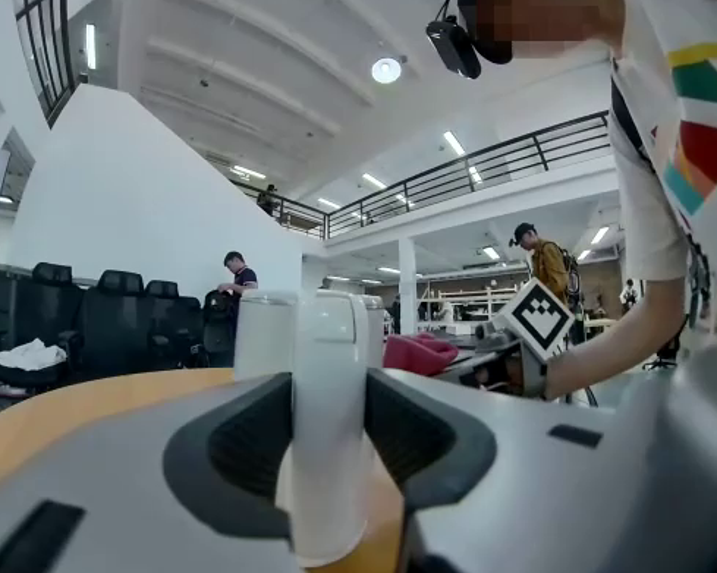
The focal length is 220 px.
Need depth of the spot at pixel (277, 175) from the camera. Around 7.20 m.
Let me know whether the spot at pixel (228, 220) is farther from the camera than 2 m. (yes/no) Yes.
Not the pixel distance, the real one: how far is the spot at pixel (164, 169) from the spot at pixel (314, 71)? Around 4.29 m.
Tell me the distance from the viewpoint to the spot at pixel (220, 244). Around 2.47 m.
